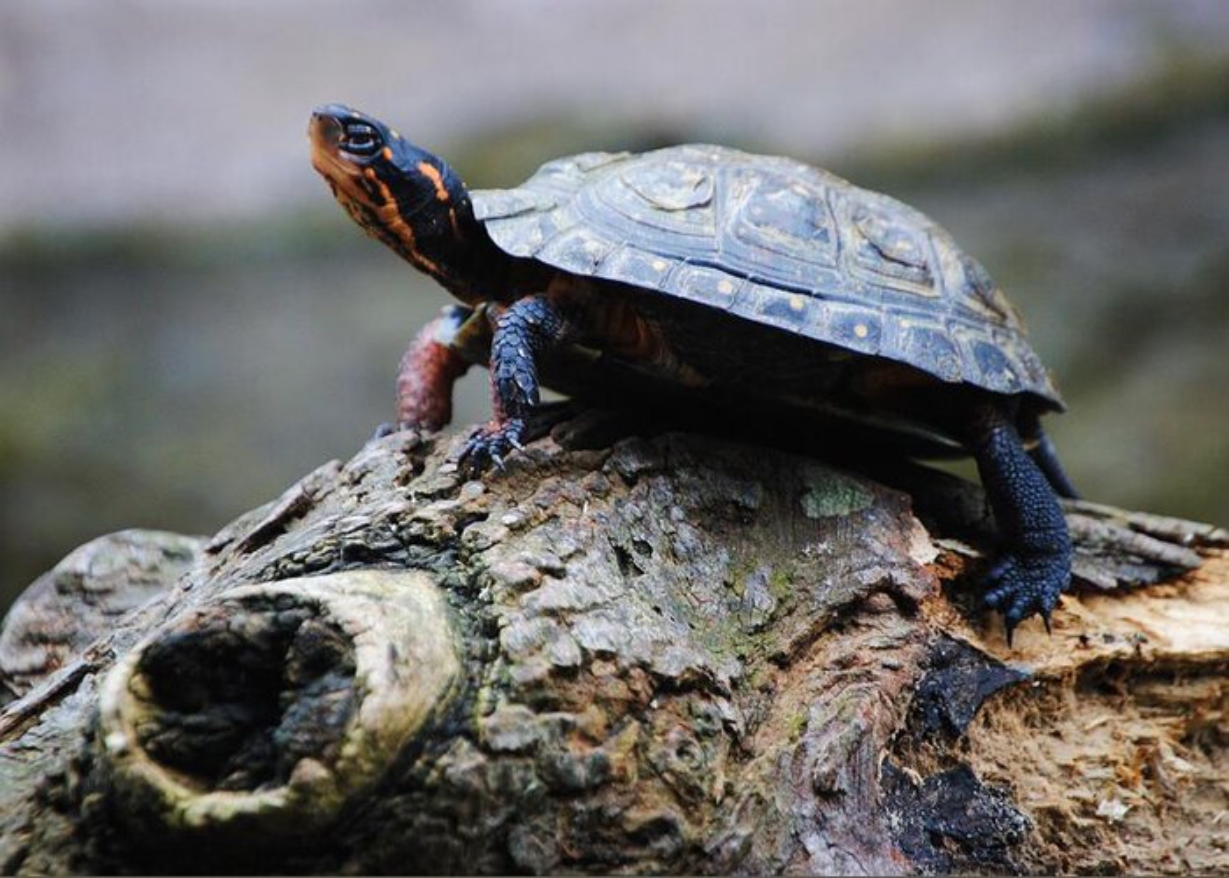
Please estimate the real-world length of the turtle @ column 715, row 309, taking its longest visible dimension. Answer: 13.4 centimeters
